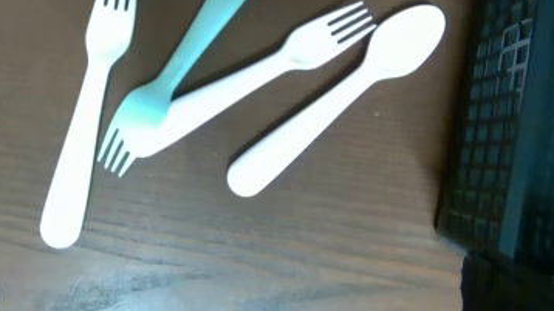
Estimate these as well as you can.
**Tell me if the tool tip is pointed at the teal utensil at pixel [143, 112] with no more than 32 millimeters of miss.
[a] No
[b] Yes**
a

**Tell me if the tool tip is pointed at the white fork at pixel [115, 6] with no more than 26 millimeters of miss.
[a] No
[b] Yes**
a

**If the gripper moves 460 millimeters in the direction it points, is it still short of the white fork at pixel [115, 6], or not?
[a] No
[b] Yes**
a

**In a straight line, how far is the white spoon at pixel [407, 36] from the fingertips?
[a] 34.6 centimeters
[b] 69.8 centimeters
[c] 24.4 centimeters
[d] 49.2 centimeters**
c

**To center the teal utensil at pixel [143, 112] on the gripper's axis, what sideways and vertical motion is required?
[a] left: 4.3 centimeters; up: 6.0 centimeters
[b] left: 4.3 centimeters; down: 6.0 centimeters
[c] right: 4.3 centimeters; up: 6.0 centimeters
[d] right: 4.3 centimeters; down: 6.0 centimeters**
b

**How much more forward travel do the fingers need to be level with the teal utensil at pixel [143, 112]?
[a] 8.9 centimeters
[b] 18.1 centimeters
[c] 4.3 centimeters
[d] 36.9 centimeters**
b

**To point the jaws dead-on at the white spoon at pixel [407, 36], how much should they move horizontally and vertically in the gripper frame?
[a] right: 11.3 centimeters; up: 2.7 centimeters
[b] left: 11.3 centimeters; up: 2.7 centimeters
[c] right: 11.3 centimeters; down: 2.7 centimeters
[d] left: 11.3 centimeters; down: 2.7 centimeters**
c

